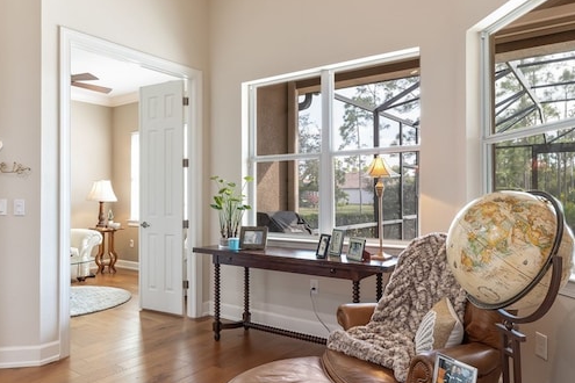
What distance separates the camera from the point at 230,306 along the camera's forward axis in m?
3.99

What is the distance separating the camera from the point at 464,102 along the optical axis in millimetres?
2654

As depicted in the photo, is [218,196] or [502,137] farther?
[218,196]

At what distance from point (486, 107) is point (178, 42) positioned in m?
2.89

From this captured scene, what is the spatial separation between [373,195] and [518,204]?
2003 millimetres

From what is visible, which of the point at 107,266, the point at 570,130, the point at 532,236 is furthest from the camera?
the point at 107,266

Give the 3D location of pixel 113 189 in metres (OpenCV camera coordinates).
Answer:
(-2.94, -0.03, 7.04)

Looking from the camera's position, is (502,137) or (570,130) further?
(502,137)

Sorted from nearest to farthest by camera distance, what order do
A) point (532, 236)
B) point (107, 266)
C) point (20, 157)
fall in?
point (532, 236), point (20, 157), point (107, 266)

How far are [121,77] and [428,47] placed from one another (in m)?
4.50

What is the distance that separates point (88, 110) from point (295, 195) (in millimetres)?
4720

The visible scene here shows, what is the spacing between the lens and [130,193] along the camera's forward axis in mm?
6847

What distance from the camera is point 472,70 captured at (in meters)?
2.64

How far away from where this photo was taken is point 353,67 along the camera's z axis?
3.40 metres

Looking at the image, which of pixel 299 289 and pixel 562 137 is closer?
pixel 562 137

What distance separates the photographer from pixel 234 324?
11.5ft

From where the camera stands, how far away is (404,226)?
10.2 feet

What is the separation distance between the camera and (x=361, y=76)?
337 centimetres

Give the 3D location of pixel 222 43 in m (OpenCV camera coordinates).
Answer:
(-0.65, -1.50, 4.18)

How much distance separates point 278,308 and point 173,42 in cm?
271

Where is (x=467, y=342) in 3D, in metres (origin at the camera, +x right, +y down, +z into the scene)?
(0.84, 0.71, 1.83)

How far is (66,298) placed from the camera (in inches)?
124

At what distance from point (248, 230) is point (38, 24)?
2168 millimetres
